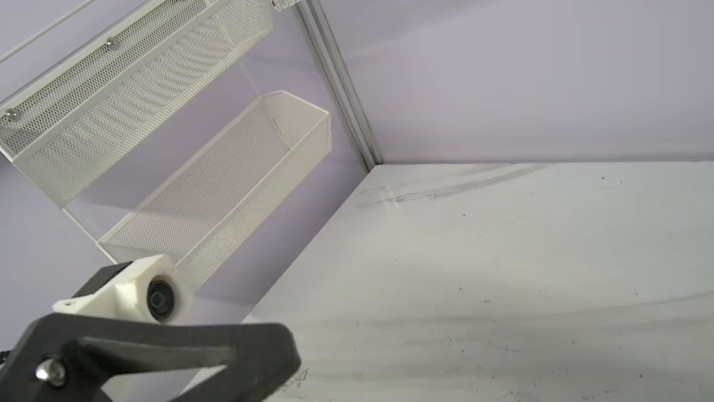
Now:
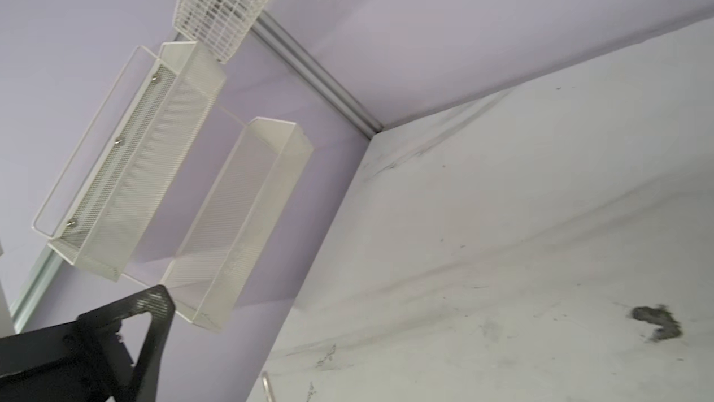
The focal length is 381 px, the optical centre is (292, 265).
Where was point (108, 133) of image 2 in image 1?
[100, 28]
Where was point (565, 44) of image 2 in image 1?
[610, 140]
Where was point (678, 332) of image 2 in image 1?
out of view
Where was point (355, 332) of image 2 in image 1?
[337, 362]
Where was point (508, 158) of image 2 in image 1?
[543, 227]
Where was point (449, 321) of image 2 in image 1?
[469, 378]
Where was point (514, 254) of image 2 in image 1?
[556, 325]
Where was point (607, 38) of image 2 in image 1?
[652, 148]
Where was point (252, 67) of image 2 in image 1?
[282, 41]
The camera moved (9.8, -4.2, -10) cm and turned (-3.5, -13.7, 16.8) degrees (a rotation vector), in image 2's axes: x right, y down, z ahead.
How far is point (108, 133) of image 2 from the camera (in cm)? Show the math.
Same point in image 1: (100, 28)
Lens distortion: small, but non-square pixels can throw off triangulation
Estimated depth: about 60.1 cm
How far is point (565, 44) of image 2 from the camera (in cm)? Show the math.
Same point in image 1: (610, 140)
Lens distortion: small, but non-square pixels can throw off triangulation
Estimated depth: about 45.5 cm
